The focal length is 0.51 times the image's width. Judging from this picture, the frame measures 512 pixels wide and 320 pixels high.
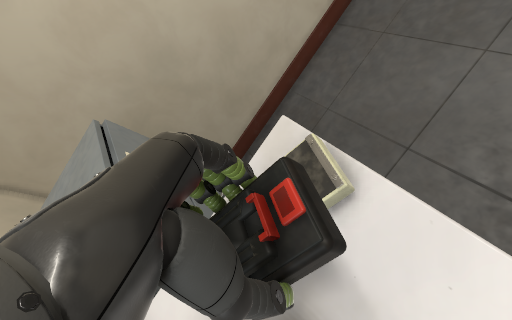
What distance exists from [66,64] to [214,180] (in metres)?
0.973

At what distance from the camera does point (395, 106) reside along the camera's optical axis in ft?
3.369

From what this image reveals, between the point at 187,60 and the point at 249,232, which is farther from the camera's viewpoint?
the point at 187,60

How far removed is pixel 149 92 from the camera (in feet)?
3.532

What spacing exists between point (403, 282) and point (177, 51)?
1083 millimetres

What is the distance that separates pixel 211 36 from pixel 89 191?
3.743ft

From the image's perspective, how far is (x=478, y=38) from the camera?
918 millimetres

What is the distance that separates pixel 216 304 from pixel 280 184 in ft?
0.274

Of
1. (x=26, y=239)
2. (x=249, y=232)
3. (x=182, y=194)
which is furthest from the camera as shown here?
(x=249, y=232)

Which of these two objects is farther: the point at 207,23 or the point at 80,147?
the point at 207,23

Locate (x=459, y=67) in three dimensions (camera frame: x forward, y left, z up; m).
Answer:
(0.926, -0.702, 0.319)

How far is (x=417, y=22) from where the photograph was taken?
1.085m

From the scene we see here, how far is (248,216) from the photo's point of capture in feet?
0.596

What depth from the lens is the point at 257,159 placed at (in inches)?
13.86

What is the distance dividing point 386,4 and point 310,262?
55.94 inches

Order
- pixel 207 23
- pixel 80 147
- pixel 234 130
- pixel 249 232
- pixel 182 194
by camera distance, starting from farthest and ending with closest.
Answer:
1. pixel 234 130
2. pixel 207 23
3. pixel 80 147
4. pixel 249 232
5. pixel 182 194

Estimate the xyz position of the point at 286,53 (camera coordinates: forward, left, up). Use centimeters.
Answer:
(132.4, -15.0, 52.5)

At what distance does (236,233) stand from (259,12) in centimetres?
118.9

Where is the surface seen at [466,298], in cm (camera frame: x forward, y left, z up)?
(17.9, -14.1, -9.3)

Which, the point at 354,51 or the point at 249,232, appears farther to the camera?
the point at 354,51

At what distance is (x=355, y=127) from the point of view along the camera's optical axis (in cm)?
110.7

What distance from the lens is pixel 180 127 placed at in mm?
1222

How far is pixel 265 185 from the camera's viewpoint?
185 millimetres
